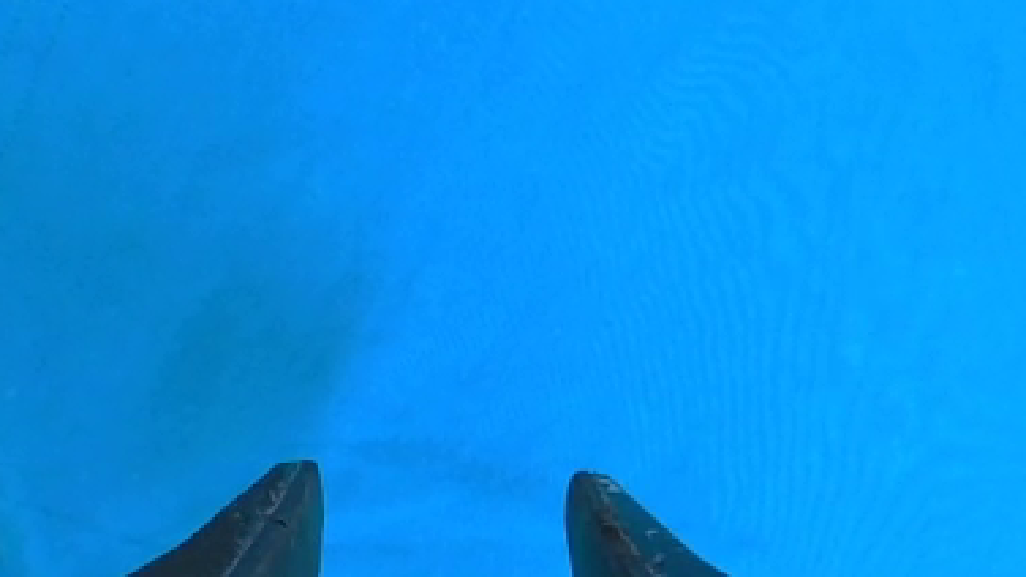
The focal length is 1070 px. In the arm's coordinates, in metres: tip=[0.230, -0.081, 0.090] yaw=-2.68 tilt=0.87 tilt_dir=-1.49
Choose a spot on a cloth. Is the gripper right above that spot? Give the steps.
Cloth: pixel (771, 115)
Where the gripper would land: (291, 425)
Gap right in the picture ~ 0.121 m
Gap up in the picture ~ 0.074 m
Picture right, in the arm's axes = (cos(yaw), sin(yaw)) = (cos(-2.68), sin(-2.68)) = (-0.895, -0.445)
Picture up, in the arm's axes = (-sin(yaw), cos(yaw)) = (0.445, -0.895)
Move = gap right * picture right + gap up * picture up = 0.121 * (-0.895, -0.445) + 0.074 * (0.445, -0.895) = (-0.075, -0.120) m
Target = tip + move = (0.230, -0.081) + (-0.075, -0.120) = (0.155, -0.201) m
Length of the move = sqrt((-0.075)**2 + (-0.120)**2) = 0.142 m
Lined up (within 0.02 m)? 0.142 >= 0.02, so no
